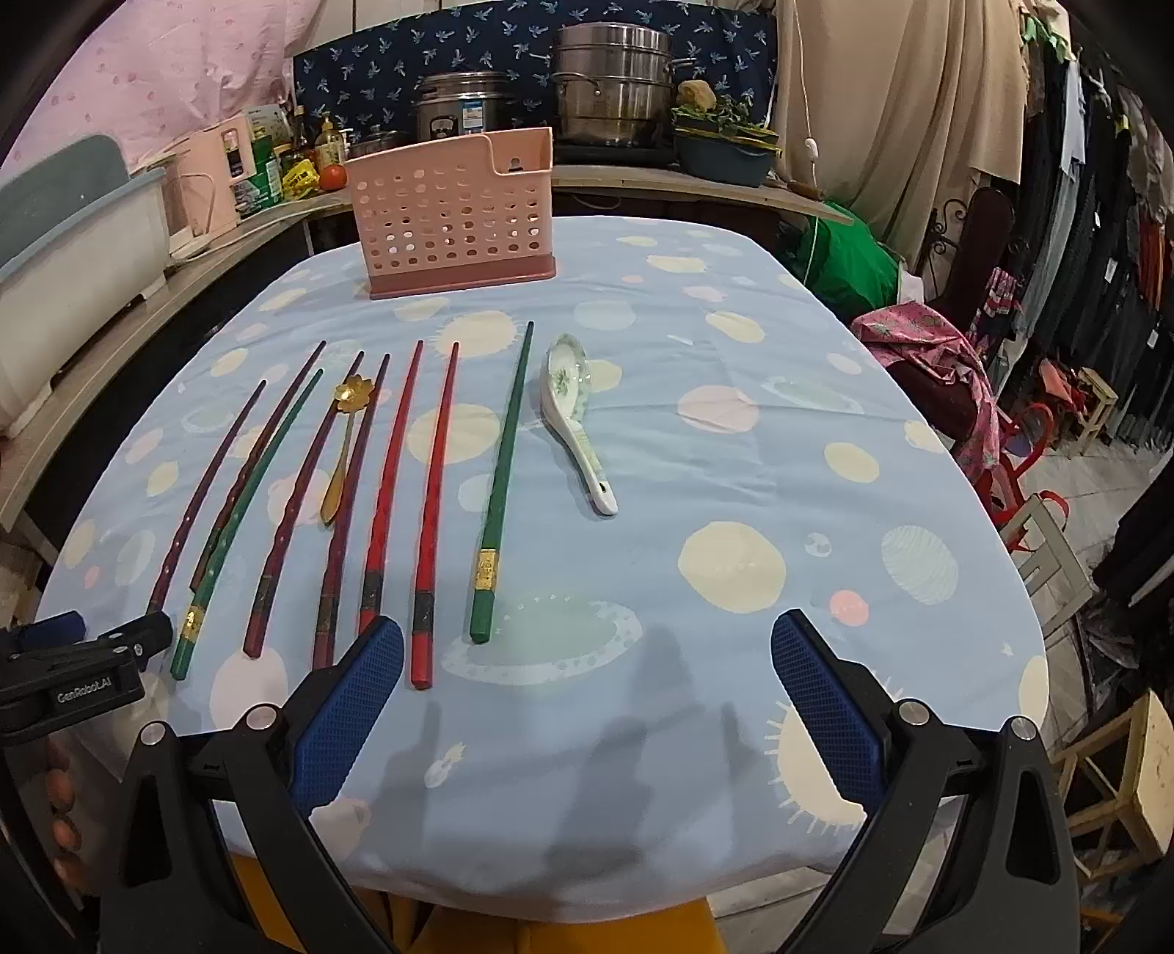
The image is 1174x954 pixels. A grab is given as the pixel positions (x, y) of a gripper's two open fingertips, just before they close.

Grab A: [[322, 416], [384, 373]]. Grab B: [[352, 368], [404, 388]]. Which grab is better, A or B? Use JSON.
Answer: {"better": "A", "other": "misses"}

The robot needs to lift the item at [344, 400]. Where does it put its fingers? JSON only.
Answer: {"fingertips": [[313, 422], [394, 369]]}

